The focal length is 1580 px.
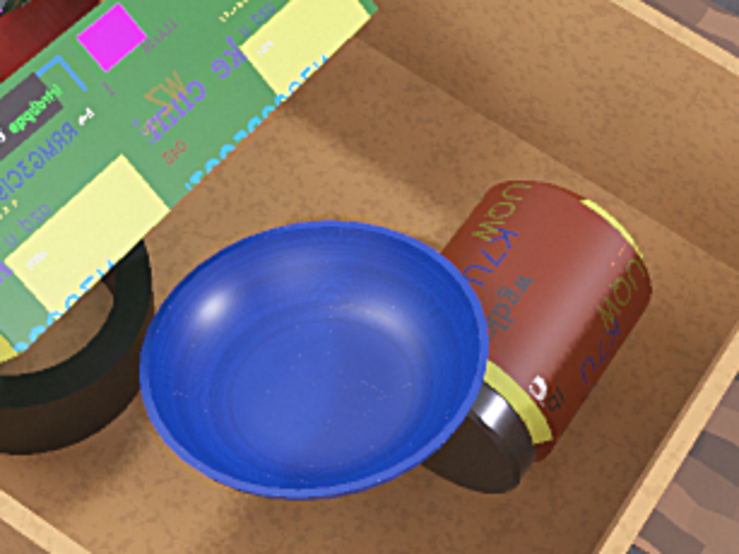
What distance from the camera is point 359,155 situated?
2.306ft

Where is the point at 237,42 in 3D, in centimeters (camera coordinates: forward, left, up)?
(59.0, 4.9, 8.7)

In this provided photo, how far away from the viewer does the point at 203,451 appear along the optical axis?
543mm

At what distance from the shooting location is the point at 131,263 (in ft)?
2.018

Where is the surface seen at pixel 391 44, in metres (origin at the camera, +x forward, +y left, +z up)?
(0.719, -0.010, 0.106)

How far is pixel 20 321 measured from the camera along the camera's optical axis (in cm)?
51.6

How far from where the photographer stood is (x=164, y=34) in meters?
0.573

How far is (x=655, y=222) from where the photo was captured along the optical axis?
700 mm

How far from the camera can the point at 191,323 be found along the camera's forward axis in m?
0.577

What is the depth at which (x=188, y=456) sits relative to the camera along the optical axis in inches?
20.69
